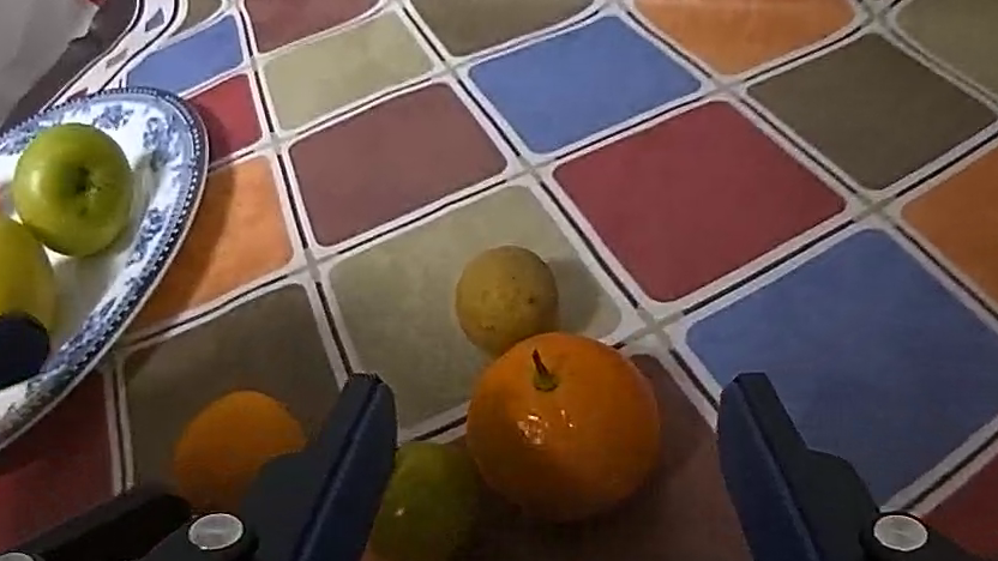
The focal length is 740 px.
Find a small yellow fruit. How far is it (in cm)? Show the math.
Location: (506, 297)
Edge pixels: (455, 321), (553, 274)
Apparent size = √((553 - 455)² + (321 - 274)²) = 109 px
Physical size ≈ 2.8 cm
Depth = focal length · physical size / apparent size = 740 · 2.8 / 109 = 19.0 cm
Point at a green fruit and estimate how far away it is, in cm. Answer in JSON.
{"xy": [425, 499], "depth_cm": 13.8}
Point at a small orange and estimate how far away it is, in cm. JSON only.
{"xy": [236, 444], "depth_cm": 15.2}
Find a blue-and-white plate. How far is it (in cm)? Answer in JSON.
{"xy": [172, 181], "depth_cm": 25.5}
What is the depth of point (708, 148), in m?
0.24
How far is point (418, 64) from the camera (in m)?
0.31
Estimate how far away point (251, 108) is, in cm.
30.4
